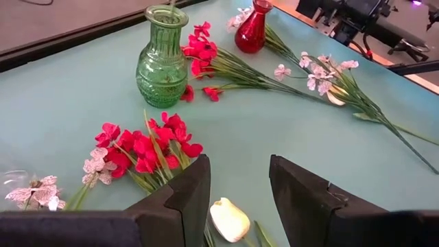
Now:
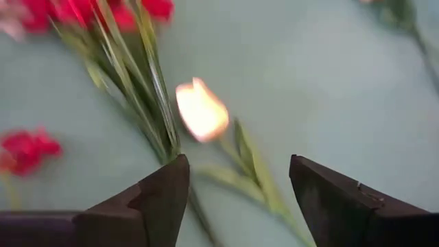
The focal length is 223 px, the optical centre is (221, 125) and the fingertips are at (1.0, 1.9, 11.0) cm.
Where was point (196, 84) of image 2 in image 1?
[224, 202]
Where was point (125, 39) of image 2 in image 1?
[173, 175]
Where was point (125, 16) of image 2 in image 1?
[173, 160]
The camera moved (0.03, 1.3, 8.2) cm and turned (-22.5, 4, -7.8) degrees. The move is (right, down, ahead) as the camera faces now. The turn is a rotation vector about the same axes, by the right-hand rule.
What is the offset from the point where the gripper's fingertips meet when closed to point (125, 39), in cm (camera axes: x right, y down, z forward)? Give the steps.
Same point in image 1: (173, 175)
Lens distortion: small
With the camera's turn undone = (173, 175) rotated by (22.5, -4, 7.8) degrees = (156, 78)
Shift in y = 78 − 39 = 39 px
Pixels from centre = 78 − 125 = -47 px
Depth = (focal length × move down − pixels from centre × move ahead) ÷ shift = (223 × 1.3 − (-47) × 8.2) ÷ 39 = (289.9 − (-385.4)) ÷ 39 = 675.3 ÷ 39 = 17.3 cm
Right of the camera ≈ -7.6 cm
Down from the camera ≈ -6.7 cm
From the fingertips = (right, down, depth) − fingertips = (-7.6, -6.7, 17.3) − (1.0, 1.9, 11.0) = (-8.6, -8.6, 6.3) cm
Between the fingers? no
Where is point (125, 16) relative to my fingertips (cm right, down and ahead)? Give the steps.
Same point in image 1: (173, 160)
Lens distortion: small
With the camera's turn undone = (173, 160) rotated by (22.5, -4, 7.8) degrees = (157, 63)
Shift in y = 63 − 16 = 47 px
Pixels from centre = 63 − 125 = -62 px
Depth = (focal length × move down − pixels from centre × move ahead) ÷ shift = (223 × 1.3 − (-62) × 8.2) ÷ 47 = (289.9 − (-508.4)) ÷ 47 = 798.3 ÷ 47 = 17.0 cm
Right of the camera = (x − centre x) × depth ÷ focal length = (125 − 221) × 17.0 ÷ 223 = -7.3 cm
Down from the camera = (y − centre y) × depth ÷ focal length = (16 − 125) × 17.0 ÷ 223 = -8.3 cm
From the fingertips = (right, down, depth) − fingertips = (-7.3, -8.3, 17.0) − (1.0, 1.9, 11.0) = (-8.3, -10.2, 6.0) cm
Between the fingers? no
